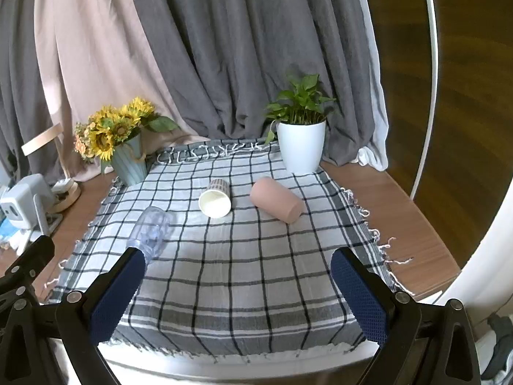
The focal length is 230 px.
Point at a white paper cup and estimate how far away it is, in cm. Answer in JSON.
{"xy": [214, 202], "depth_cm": 50.2}
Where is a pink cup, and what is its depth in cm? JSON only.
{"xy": [269, 195], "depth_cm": 47.0}
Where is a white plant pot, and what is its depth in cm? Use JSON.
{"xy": [300, 143], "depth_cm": 56.1}
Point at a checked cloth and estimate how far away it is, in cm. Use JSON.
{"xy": [243, 283], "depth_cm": 35.8}
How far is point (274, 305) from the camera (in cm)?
31.4
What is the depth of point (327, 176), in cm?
57.9
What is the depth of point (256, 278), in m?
0.363
